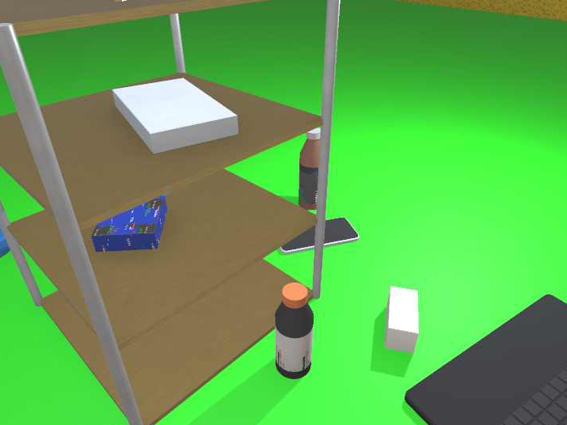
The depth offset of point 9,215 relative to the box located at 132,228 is 345 mm.
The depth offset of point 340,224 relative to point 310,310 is 321 mm.
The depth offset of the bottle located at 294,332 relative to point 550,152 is -619 mm.
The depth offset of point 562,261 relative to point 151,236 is 231 mm.
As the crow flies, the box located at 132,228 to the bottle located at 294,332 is 238 mm.
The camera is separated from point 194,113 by 465 mm.
